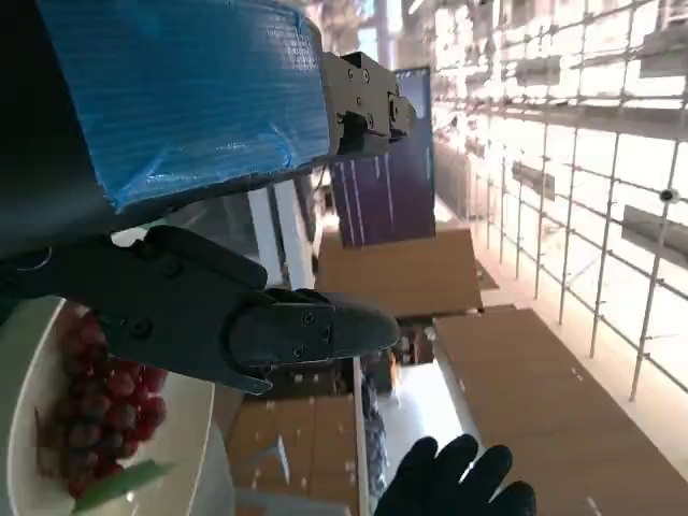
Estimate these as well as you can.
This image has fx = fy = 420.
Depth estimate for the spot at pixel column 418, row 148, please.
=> 149.1 cm
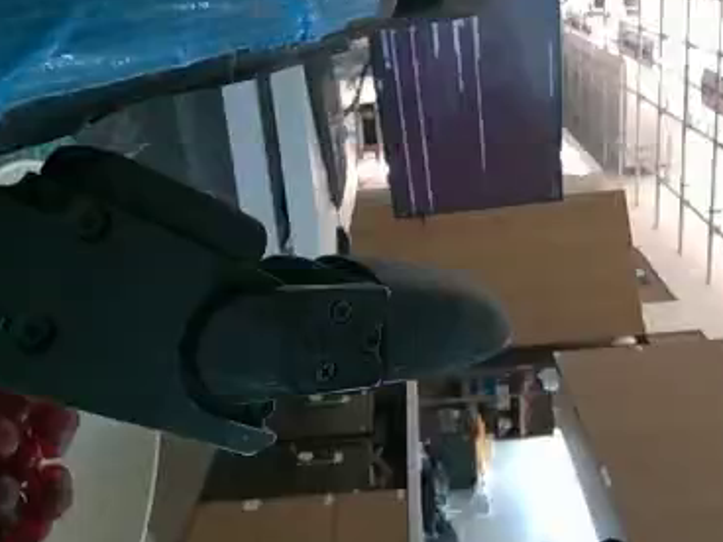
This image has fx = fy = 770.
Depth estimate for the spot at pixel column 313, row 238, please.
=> 157.8 cm
